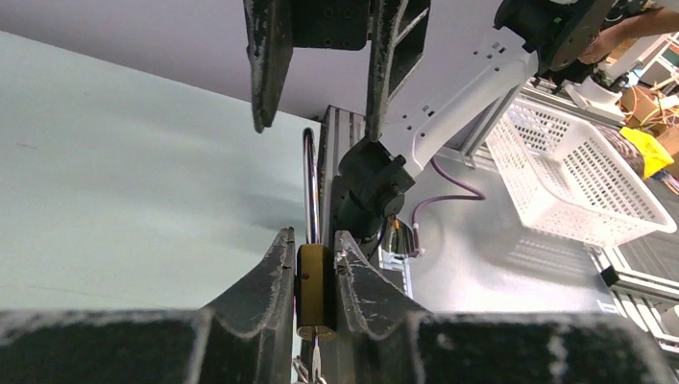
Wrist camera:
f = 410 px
- How far is the spot at [433, 117] from me, looking through this camera, in cm? A rough figure will do. Answer in a sentence.
- The spot at [433, 117] appears at a camera distance of 48 centimetres.
- So how far is the spot at [212, 230] from the spot at [433, 117], in cm? A rough figure will do. Answer in a sentence.
- The distance of the spot at [212, 230] from the spot at [433, 117] is about 31 centimetres.
- Can you tell me whether the spot at [55, 194] or the spot at [672, 261] is closer to the camera? Answer in a sentence.
- The spot at [55, 194] and the spot at [672, 261] differ in depth, and the closer of them is the spot at [55, 194].
- Is the spot at [441, 288] further away from the camera than the spot at [464, 36]?
- No
